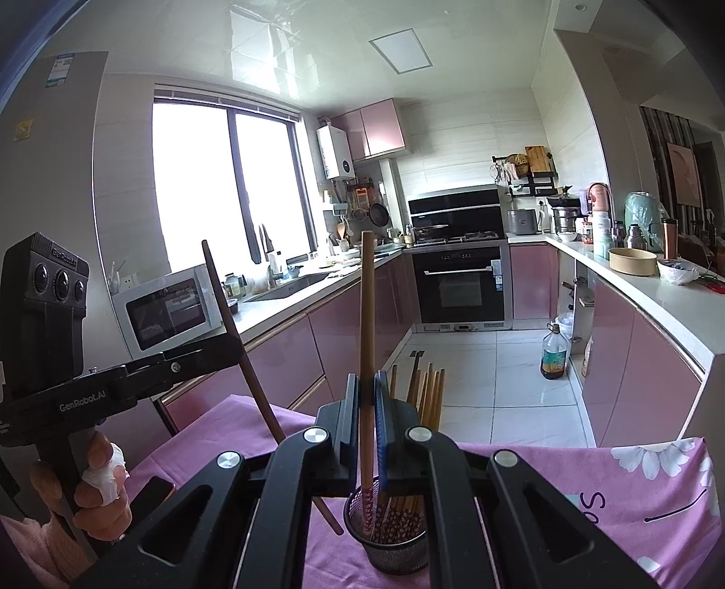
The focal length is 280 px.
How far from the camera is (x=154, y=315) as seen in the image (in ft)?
2.444

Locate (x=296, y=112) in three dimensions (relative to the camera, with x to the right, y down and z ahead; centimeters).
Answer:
(-62.3, -184.4, 201.1)

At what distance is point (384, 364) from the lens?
2.029m

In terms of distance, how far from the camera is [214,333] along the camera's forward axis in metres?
0.916

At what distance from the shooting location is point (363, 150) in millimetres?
2484

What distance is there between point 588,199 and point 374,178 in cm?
217.2

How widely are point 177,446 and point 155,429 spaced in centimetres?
20.0

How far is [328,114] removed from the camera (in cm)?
233.7

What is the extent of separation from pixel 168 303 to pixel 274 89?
192.4 centimetres

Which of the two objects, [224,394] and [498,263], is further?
[498,263]

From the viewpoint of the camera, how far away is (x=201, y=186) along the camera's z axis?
1.408 metres

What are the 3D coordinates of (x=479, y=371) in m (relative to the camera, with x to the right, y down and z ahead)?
(0.803, 0.406, 1.799)

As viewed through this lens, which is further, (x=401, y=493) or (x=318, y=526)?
(x=318, y=526)

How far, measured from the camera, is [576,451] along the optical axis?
26.6 cm

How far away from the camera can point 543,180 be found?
205.2 centimetres

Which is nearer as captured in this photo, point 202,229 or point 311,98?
point 202,229

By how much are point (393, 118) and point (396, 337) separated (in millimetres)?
2107

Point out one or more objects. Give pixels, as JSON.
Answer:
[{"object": "lighter chopstick", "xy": [366, 317]}]
